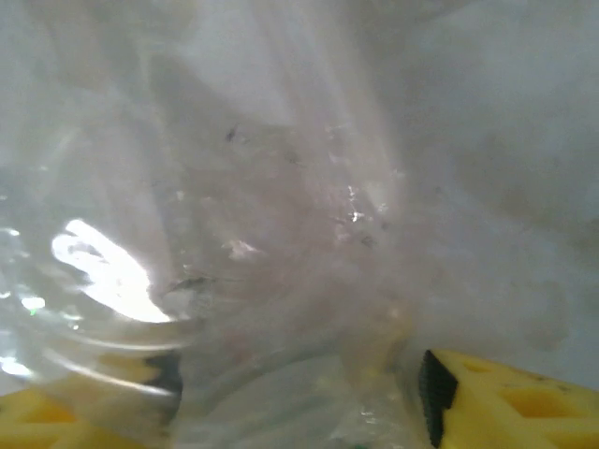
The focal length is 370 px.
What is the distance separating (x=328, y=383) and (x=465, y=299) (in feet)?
0.131

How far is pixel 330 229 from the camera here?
3.61 inches

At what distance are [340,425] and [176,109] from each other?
90 millimetres

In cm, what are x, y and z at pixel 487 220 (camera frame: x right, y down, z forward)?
(4.6, -0.2, 9.0)

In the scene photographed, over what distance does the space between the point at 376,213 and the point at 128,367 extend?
0.222 ft

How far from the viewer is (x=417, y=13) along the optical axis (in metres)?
0.092

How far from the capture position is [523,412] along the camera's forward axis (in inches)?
2.81

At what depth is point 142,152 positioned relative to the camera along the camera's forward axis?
94mm

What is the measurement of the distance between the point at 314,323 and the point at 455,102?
0.215ft

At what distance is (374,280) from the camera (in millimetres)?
91

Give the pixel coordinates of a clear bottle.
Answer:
[282, 215]

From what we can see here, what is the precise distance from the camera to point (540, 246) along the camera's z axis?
0.295 feet

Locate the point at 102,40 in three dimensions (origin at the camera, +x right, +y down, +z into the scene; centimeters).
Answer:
(-5.1, -4.9, 9.5)

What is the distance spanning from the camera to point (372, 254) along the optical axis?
9.1 cm

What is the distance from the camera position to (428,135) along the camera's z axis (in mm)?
91
